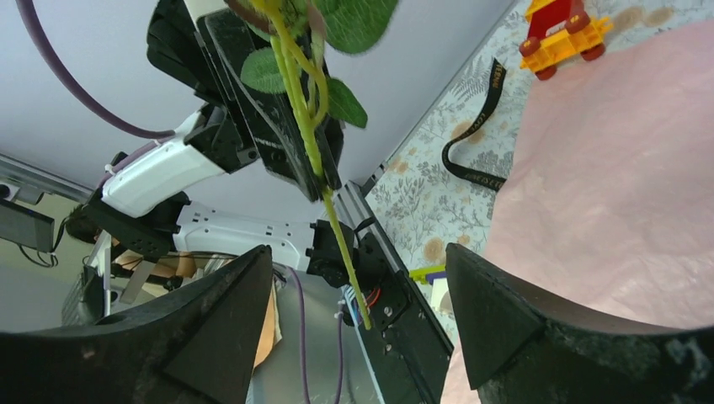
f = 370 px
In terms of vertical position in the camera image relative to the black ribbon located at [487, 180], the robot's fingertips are further down.
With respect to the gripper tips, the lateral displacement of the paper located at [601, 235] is 0.25 m to the right.
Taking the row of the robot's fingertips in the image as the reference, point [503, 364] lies below it.
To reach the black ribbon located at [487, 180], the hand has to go right.
